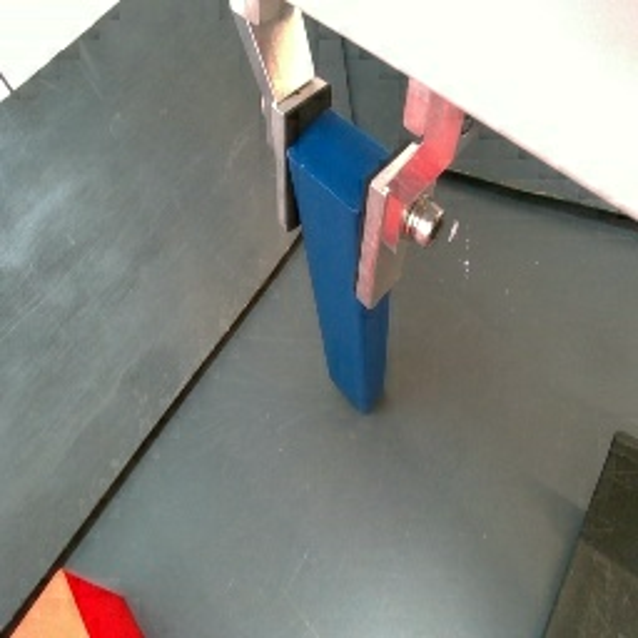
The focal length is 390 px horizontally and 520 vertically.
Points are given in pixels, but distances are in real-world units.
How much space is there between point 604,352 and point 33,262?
0.369 m

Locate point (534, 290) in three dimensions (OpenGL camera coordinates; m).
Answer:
(0.142, 0.015, -0.247)

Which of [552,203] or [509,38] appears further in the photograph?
[552,203]

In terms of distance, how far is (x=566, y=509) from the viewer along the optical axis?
0.185 meters

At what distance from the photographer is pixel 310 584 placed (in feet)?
0.687

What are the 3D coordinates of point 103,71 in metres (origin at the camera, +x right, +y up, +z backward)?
(-0.164, 0.148, -0.304)

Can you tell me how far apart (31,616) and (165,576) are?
0.068 m

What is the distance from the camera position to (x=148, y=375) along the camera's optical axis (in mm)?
294

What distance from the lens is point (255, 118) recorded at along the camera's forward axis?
34.3 cm

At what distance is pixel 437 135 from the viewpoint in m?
0.101

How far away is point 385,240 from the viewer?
4.78 inches

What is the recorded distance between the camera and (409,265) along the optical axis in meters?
0.293

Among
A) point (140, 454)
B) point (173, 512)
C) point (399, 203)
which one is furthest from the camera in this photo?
point (140, 454)

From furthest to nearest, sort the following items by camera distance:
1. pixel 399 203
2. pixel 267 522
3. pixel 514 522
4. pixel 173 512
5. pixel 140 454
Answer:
pixel 140 454 → pixel 173 512 → pixel 267 522 → pixel 514 522 → pixel 399 203

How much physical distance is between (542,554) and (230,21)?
37.0 centimetres

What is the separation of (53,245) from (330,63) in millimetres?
271

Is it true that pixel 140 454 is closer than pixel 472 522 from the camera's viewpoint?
No

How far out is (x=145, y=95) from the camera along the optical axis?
313 millimetres

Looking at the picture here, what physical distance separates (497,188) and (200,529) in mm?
282

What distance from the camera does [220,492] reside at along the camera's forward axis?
0.255 meters

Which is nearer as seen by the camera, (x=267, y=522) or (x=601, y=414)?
(x=601, y=414)

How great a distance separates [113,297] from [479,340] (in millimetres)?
259

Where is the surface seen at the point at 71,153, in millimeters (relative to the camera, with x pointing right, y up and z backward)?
(-181, 95, -292)
